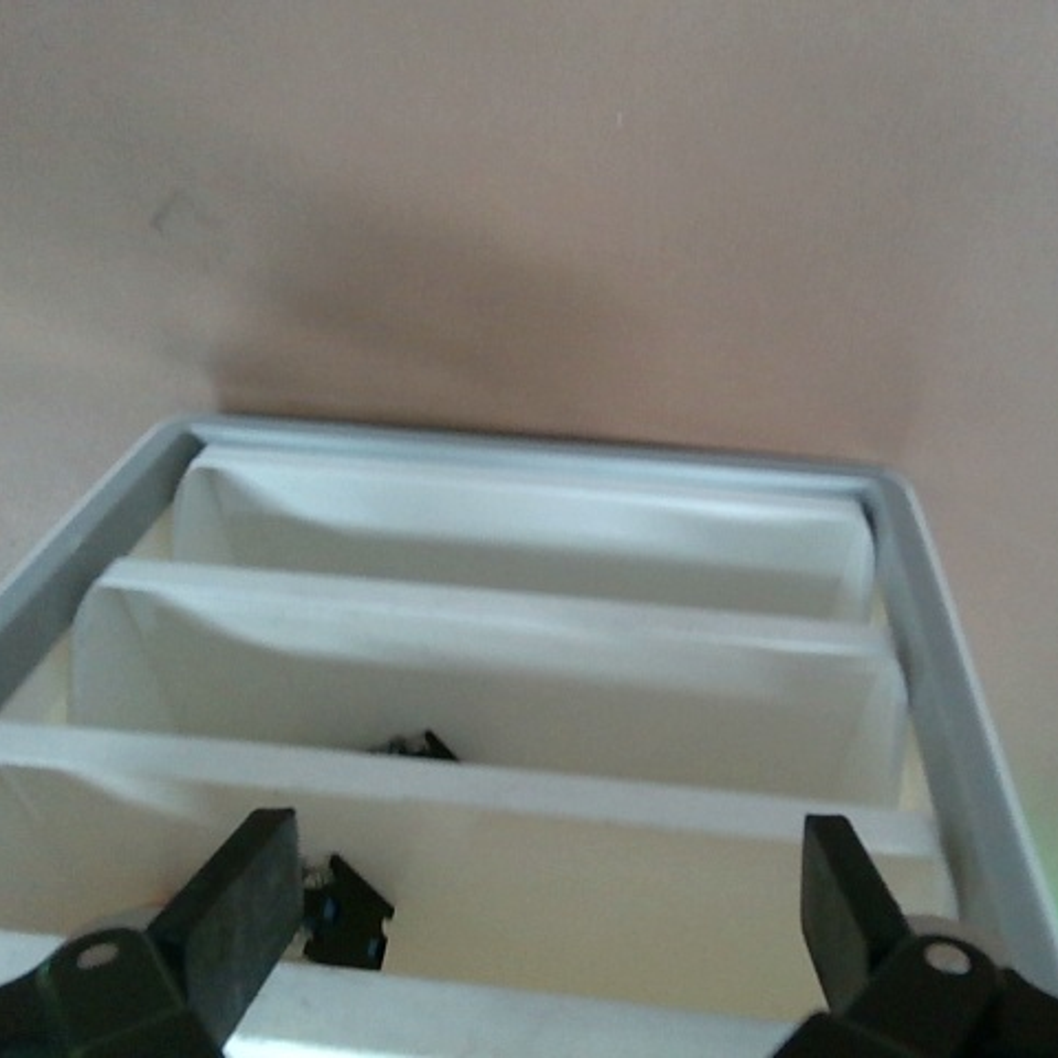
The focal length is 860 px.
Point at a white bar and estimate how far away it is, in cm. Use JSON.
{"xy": [404, 519], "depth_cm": 33.0}
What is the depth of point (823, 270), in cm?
27.6
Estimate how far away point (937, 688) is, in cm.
23.8
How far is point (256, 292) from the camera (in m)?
0.30
